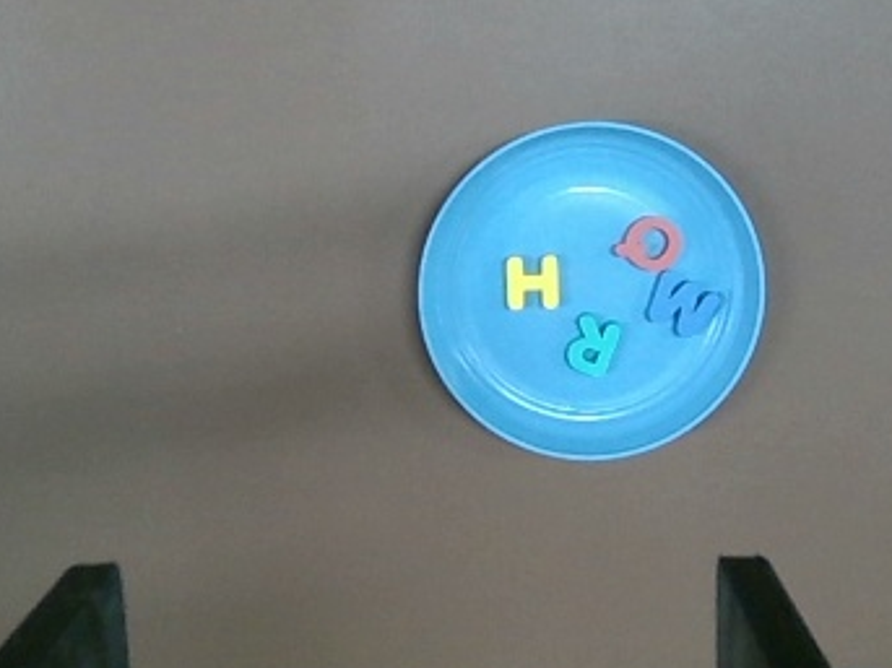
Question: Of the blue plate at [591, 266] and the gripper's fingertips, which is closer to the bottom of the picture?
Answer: the gripper's fingertips

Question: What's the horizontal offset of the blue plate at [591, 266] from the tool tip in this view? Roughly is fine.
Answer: right 0.07 m

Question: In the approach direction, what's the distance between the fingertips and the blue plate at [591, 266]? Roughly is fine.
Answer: around 0.43 m

